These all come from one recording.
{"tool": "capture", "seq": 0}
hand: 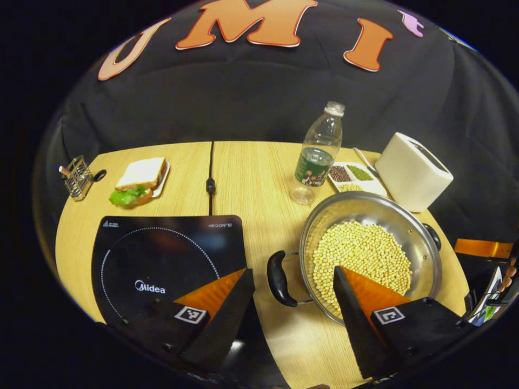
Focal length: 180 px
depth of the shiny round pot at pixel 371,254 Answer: The camera is 238 millimeters from the shiny round pot at pixel 371,254.
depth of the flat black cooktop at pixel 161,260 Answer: Maybe 188 millimeters.
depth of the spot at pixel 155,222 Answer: Roughly 233 millimeters from the viewpoint.
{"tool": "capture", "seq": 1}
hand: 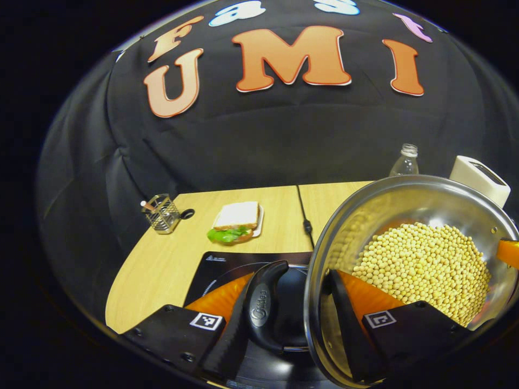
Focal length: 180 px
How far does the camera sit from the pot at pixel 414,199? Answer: The pot at pixel 414,199 sits about 147 millimeters away.
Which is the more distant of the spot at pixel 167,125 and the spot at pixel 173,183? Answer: I think the spot at pixel 173,183.
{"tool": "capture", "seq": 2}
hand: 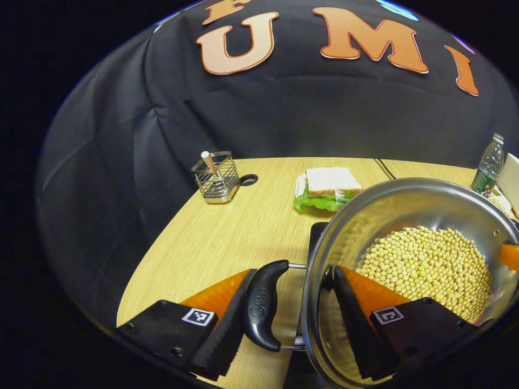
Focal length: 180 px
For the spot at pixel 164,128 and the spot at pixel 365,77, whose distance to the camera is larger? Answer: It's the spot at pixel 164,128.
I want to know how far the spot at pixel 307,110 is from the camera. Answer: Roughly 476 millimeters from the viewpoint.
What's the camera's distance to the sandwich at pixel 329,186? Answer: Roughly 307 millimeters from the viewpoint.
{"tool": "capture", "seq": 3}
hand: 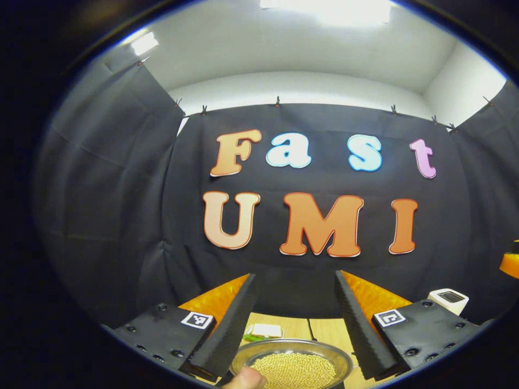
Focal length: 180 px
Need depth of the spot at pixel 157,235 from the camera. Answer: 810 millimeters from the camera.
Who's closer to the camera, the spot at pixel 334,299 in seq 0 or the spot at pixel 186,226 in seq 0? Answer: The spot at pixel 334,299 in seq 0, it seems.
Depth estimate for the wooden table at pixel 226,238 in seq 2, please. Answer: Roughly 299 millimeters from the viewpoint.
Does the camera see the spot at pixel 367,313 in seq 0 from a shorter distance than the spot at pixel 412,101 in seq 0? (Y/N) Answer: Y
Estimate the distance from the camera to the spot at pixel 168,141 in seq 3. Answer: Close to 976 millimeters.
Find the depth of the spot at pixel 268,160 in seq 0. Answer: Maybe 454 millimeters.
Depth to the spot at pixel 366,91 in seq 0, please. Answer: Roughly 436 millimeters from the viewpoint.
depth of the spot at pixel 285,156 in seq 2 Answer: Roughly 620 millimeters.
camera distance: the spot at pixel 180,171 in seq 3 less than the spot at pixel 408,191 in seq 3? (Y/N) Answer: N
